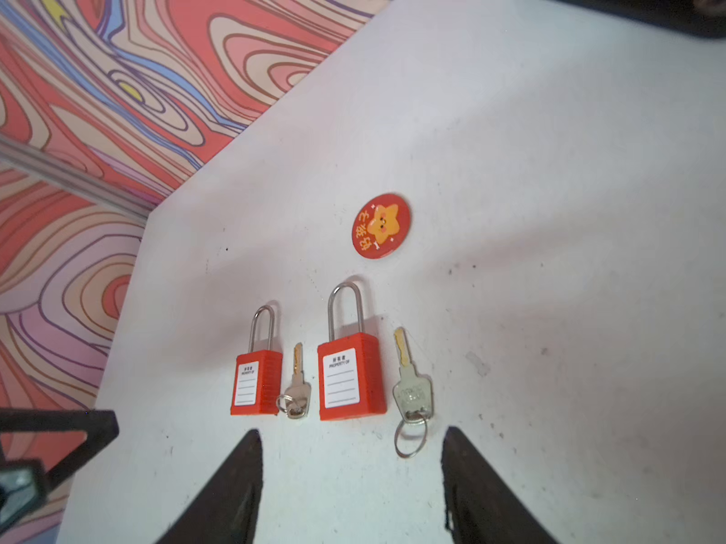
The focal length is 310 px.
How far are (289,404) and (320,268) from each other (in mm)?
104

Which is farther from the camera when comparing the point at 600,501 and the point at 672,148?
the point at 672,148

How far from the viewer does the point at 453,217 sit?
0.203 meters

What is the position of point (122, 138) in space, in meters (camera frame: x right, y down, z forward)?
(-0.427, -0.223, 0.518)

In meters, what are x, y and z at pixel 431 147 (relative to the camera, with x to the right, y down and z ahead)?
(0.051, -0.088, 0.232)

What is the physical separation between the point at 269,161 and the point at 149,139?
0.310 metres

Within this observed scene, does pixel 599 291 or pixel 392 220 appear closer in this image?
pixel 599 291

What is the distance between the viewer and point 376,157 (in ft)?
0.866

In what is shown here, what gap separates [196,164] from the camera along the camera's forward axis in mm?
573

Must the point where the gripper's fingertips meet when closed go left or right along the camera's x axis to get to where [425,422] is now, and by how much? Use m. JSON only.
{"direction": "right", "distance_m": 0.041}

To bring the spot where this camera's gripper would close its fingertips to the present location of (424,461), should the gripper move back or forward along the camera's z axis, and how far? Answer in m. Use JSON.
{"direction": "forward", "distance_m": 0.073}

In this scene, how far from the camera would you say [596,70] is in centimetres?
17.8

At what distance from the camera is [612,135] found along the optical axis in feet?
0.537

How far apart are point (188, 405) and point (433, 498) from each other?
27.6cm

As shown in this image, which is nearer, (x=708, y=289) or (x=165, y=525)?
(x=708, y=289)

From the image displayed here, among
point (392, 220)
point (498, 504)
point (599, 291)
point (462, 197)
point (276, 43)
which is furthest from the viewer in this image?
point (276, 43)

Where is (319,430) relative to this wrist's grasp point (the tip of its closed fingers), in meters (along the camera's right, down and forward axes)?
(-0.025, 0.054, 0.118)

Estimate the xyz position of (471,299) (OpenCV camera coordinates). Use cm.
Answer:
(6.2, 1.5, 17.9)

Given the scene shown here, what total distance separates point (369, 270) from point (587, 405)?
143 millimetres

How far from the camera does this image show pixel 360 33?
0.344 metres

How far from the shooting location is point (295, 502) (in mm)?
207

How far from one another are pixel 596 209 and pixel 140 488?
476 millimetres

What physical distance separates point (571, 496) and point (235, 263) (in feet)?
1.114

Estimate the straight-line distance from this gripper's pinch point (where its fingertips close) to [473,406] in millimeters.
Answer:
94

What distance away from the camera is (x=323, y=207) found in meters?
0.286

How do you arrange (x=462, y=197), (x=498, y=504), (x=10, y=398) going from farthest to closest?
(x=10, y=398) → (x=462, y=197) → (x=498, y=504)

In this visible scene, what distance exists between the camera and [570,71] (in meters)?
0.187
